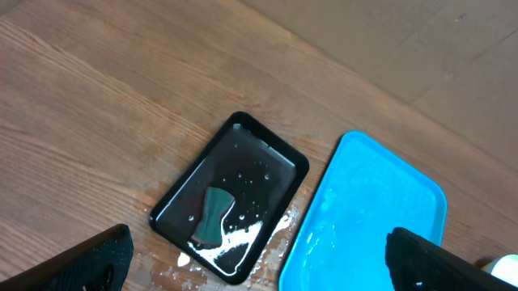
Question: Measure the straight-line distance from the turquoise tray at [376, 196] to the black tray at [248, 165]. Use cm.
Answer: 30.1 cm

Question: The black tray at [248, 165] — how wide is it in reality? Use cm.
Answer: 26.6 cm

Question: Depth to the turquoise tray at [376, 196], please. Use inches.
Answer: 23.1 in

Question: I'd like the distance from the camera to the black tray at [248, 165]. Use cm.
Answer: 52.4 cm

